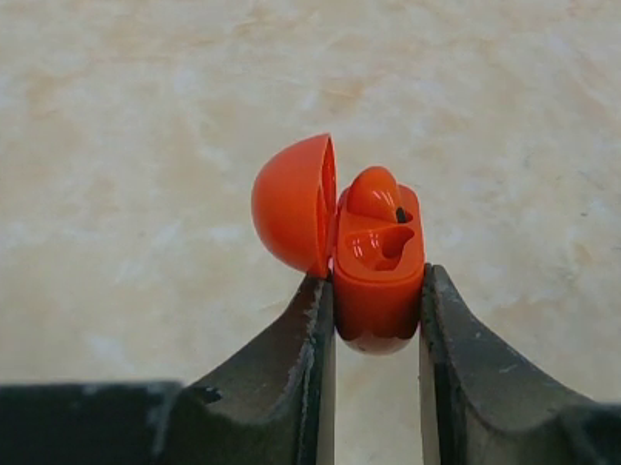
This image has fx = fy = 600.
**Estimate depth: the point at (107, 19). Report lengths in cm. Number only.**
43.1

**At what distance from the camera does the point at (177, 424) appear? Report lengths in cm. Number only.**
4.2

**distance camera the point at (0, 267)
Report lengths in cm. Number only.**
31.9

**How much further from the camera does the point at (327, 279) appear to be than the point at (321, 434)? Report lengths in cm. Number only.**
2.7

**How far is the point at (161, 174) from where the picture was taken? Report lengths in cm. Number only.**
37.0

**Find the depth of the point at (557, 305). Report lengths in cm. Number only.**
37.6

